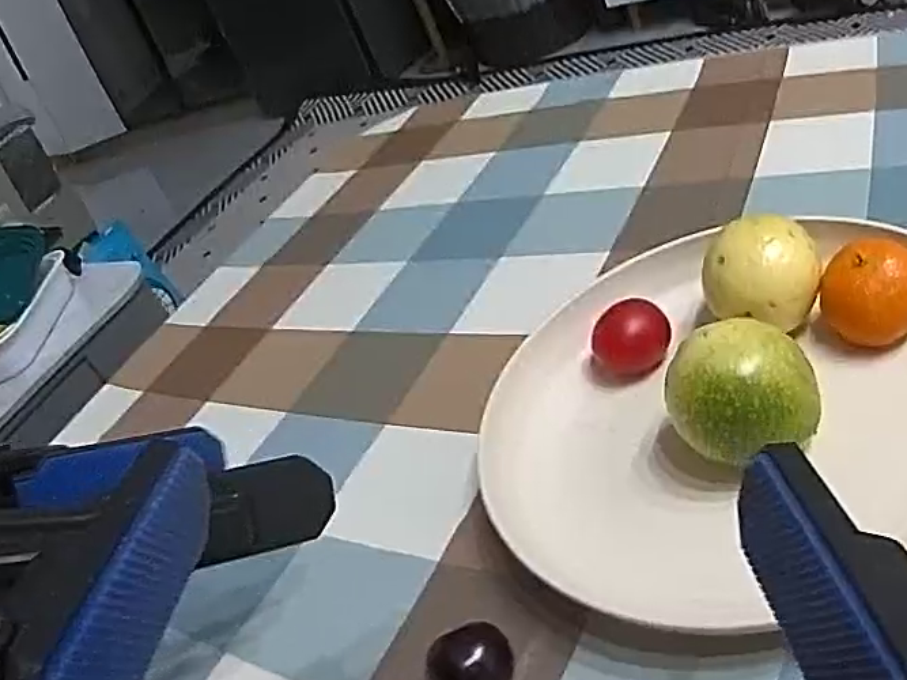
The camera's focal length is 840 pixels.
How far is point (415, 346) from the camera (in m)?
0.439
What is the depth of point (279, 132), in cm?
263.1
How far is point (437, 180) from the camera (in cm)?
61.0
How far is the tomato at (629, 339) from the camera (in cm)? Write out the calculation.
Actual span ≈ 3.4 cm
Edge pixels: (602, 367), (660, 309)
Apparent span = sqrt((660 - 602)^2 + (367 - 309)^2) = 82 px
Distance from the camera = focal length * actual span / apparent span = 840 * 3.4 / 82 = 34.8 cm
